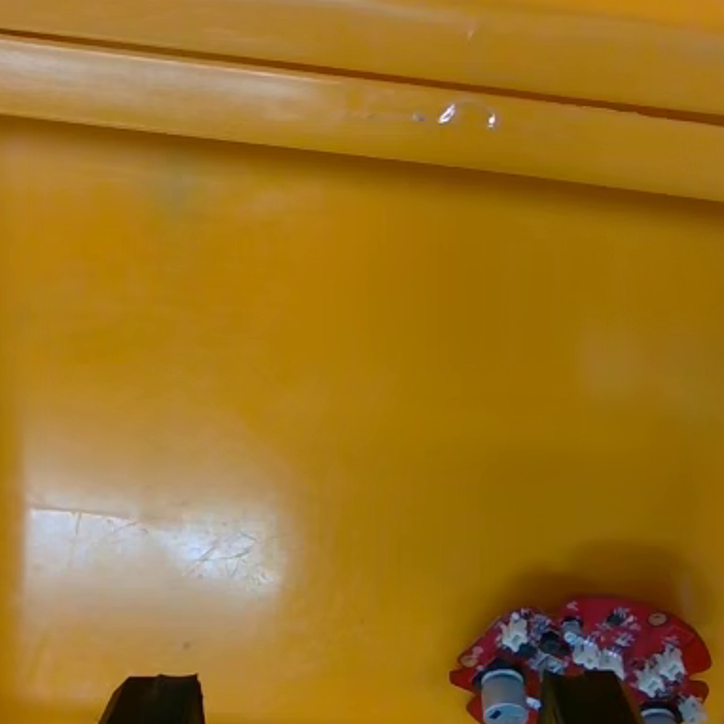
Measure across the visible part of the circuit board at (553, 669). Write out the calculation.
Actual size ≈ 9.4 cm
Opposite edges: (462, 655), (707, 693)
Size in pixels = √((707 - 462)² + (693 - 655)²) = 248 px
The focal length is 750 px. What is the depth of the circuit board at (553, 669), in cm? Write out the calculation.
Distance from the camera = focal length · actual size / size in pixels = 750 · 9.4 / 248 = 28.4 cm
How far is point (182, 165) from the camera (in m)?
0.215
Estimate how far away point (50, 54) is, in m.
0.145
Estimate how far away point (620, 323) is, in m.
0.235
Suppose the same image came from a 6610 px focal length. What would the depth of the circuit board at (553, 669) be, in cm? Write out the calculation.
Distance from the camera = focal length · actual size / size in pixels = 6610 · 9.4 / 248 = 250.5 cm
